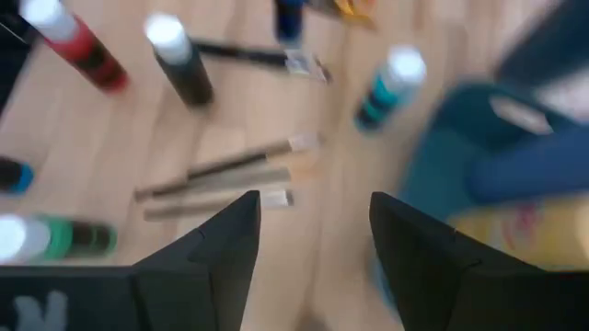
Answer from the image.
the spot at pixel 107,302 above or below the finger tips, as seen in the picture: Below.
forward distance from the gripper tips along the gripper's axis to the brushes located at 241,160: 17.9 centimeters.
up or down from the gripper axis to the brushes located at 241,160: Down.
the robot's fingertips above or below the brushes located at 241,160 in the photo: Below.
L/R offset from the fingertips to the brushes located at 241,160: 6.0 centimeters to the left.
